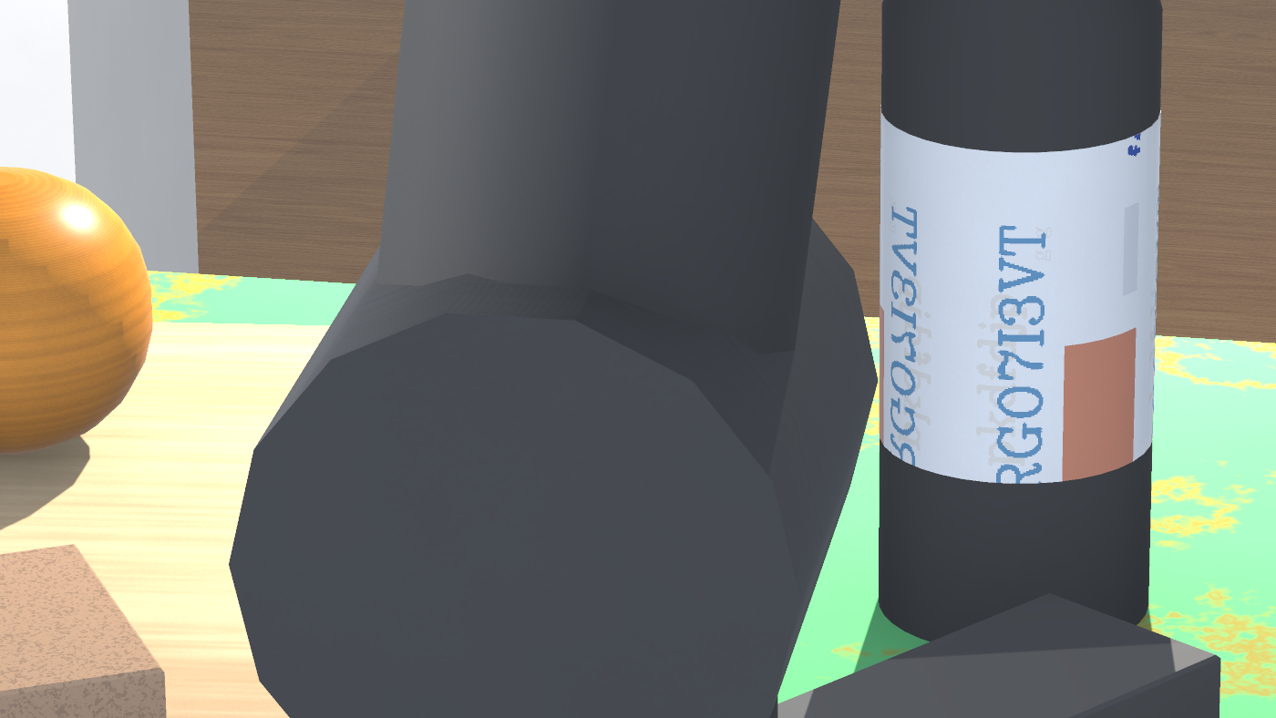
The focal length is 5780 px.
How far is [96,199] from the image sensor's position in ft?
4.481

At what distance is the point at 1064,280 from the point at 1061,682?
0.094 m

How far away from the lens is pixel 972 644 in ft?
3.948

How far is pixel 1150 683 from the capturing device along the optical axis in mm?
1184

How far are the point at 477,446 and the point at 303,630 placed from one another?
4.7 cm

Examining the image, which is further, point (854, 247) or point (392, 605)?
point (854, 247)

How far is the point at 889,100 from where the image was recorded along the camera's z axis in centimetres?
123.6

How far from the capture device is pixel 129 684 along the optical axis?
3.912 ft

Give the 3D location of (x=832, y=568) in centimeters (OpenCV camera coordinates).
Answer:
(4.4, 4.7, 130.4)

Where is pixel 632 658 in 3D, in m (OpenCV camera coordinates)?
(-0.001, 0.051, 0.982)

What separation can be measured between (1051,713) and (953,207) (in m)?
0.119

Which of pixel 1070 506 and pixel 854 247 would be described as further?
pixel 854 247

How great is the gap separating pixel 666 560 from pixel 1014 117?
0.871 ft

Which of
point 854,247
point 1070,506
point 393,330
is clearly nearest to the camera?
point 393,330

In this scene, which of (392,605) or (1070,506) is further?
(1070,506)

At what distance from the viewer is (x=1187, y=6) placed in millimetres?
4120

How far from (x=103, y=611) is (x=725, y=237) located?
11.15 inches

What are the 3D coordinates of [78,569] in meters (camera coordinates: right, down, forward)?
(-0.120, 0.045, 1.245)

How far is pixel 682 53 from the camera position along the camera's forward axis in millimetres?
963

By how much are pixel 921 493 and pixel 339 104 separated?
2.693 meters

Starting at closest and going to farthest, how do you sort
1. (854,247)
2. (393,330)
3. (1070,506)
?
(393,330) → (1070,506) → (854,247)

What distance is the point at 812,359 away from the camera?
3.338 feet

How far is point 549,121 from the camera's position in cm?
96.8
